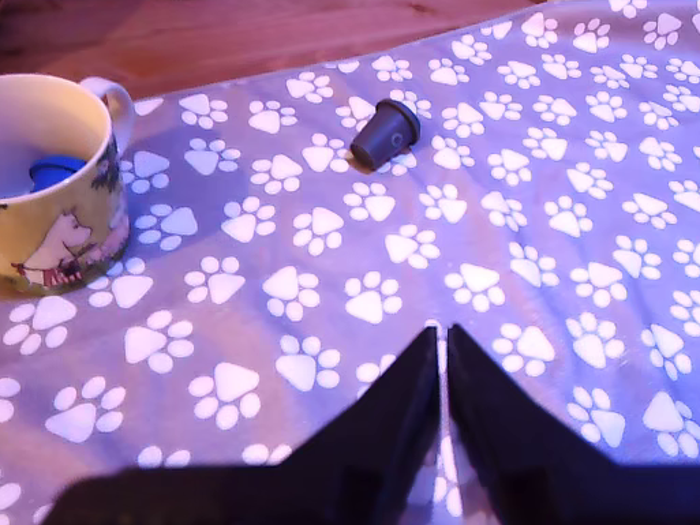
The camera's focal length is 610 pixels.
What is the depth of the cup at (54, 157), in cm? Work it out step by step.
Physical size: about 10.5 cm
Edge pixels: (54, 78), (54, 292)
Apparent size = 292 - 78 = 214 px
Depth = focal length * physical size / apparent size = 610 * 10.5 / 214 = 29.9 cm
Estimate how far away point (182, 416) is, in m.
0.281
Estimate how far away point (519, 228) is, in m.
0.384
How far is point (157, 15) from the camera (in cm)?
46.9
